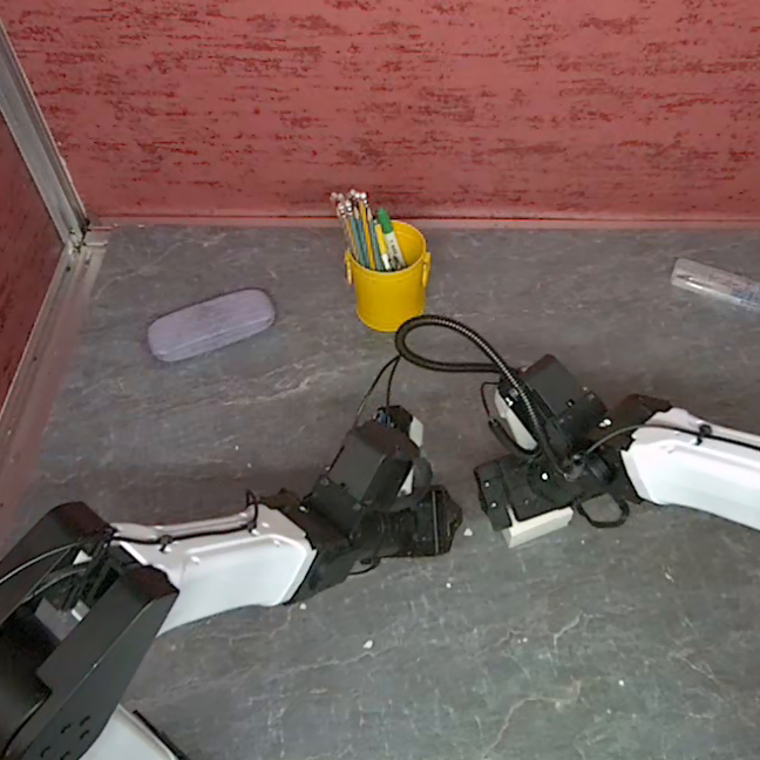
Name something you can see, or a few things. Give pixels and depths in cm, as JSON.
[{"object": "purple glasses case", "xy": [189, 328], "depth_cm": 107.4}]
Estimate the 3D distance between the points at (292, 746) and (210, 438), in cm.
35.9
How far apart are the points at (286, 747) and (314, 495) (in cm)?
26.5
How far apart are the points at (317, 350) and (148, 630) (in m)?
0.638
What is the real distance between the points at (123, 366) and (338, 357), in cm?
27.2
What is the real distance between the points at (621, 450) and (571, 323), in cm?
48.2
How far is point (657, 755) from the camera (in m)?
0.802
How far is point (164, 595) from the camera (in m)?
0.471
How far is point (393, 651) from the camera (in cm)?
85.8
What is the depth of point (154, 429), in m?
1.018
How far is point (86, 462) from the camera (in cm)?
99.4
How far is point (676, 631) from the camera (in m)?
0.874
